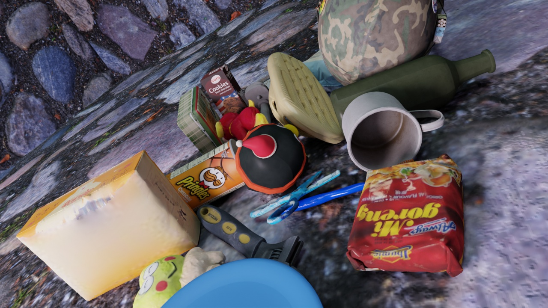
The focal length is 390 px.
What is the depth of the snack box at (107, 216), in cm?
55.1
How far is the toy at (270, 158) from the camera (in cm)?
52.6
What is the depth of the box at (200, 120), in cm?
80.8
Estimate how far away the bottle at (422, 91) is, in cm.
52.5
